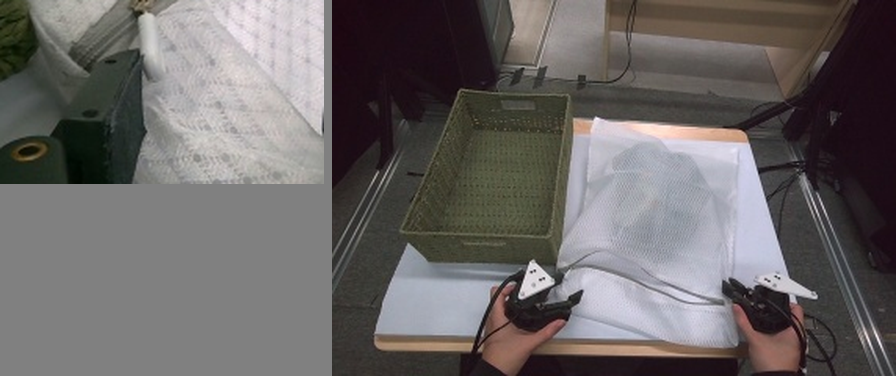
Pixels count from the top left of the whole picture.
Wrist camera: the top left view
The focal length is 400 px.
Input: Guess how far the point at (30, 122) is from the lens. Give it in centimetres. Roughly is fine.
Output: 10 cm
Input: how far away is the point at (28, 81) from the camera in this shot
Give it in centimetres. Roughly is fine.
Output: 10 cm
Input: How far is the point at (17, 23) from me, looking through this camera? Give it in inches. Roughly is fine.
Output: 4 in
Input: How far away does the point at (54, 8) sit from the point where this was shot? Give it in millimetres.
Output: 113 mm
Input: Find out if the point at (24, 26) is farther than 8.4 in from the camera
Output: no
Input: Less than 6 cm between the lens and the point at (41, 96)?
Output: no
